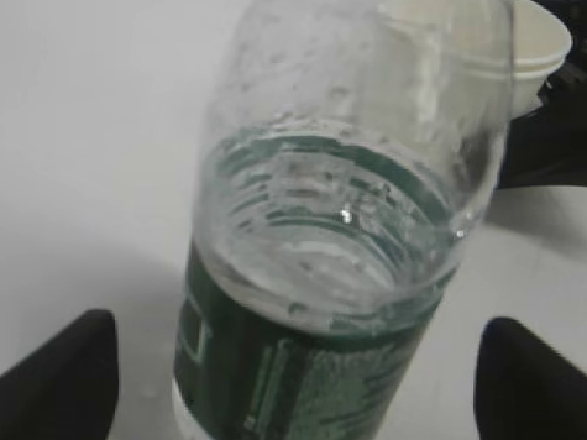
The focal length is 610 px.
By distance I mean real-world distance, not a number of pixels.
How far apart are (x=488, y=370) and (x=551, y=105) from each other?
0.490 ft

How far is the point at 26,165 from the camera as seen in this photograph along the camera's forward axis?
243 mm

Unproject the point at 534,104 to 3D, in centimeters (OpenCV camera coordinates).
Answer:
(9.3, -4.5, 23.4)

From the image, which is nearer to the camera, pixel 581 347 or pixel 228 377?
pixel 228 377

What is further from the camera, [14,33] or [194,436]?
[14,33]

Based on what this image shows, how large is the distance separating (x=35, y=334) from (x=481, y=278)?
0.526ft

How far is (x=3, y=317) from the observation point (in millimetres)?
191

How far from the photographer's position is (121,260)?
8.49 inches

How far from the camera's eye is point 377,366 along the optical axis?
0.12 metres

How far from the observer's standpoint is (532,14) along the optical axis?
23.2cm

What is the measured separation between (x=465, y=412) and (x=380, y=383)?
0.261 feet

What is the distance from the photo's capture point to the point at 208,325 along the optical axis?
12.6 cm

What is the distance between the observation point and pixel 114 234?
0.736 feet

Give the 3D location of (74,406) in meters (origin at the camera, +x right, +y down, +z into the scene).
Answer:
(-0.035, 0.029, 0.099)

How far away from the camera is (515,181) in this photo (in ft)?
0.81

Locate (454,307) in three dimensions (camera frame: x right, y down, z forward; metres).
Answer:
(0.059, 0.032, 0.226)

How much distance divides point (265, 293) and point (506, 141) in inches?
6.43

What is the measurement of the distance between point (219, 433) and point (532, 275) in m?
0.15

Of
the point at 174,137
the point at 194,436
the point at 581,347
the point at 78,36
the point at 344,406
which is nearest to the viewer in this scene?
the point at 344,406

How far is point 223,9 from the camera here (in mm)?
380

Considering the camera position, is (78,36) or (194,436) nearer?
(194,436)

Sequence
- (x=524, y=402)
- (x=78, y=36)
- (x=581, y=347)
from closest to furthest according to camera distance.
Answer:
(x=524, y=402) < (x=581, y=347) < (x=78, y=36)

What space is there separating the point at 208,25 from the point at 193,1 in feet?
0.11
